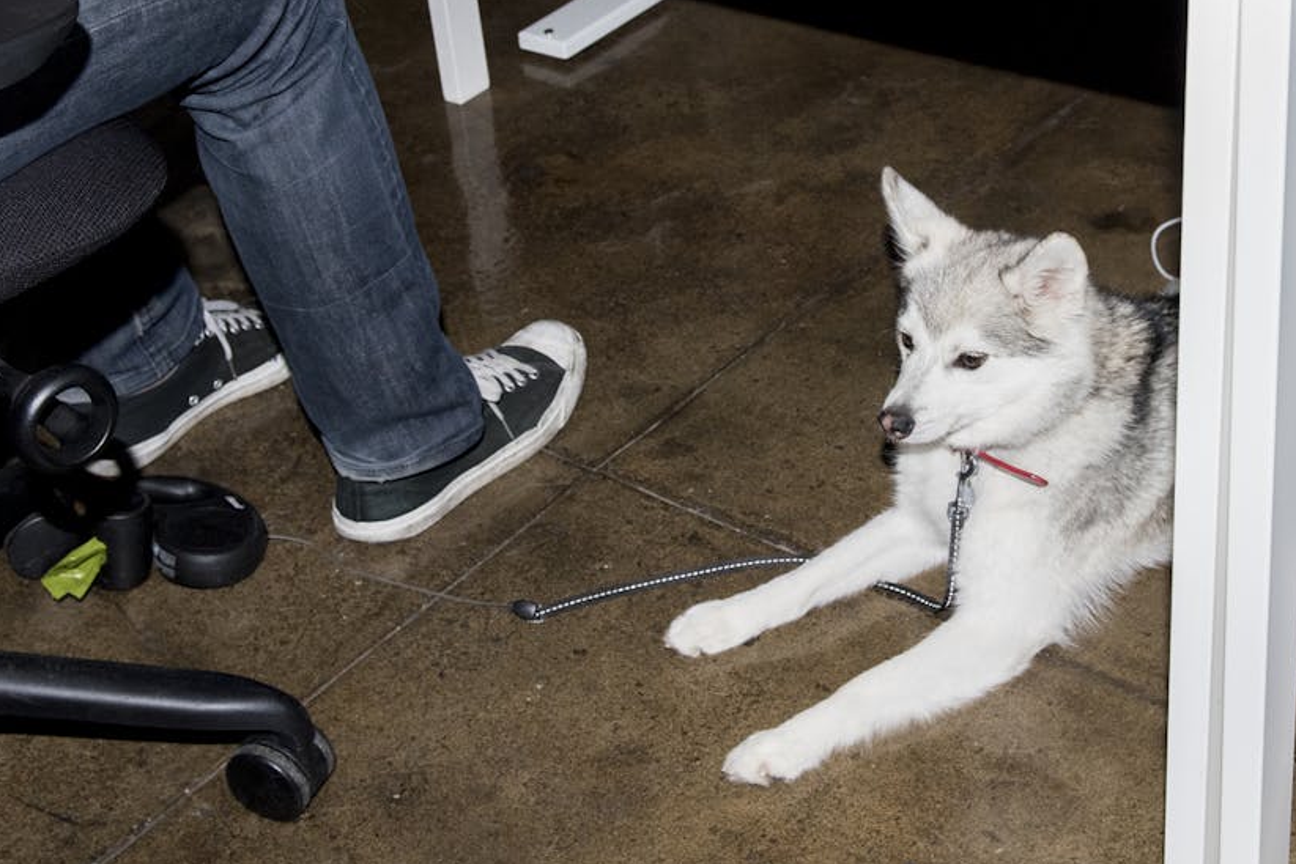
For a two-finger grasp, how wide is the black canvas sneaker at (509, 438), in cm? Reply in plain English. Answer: Just about 10 cm.
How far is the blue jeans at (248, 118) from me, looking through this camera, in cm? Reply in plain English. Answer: Maybe 230 cm.
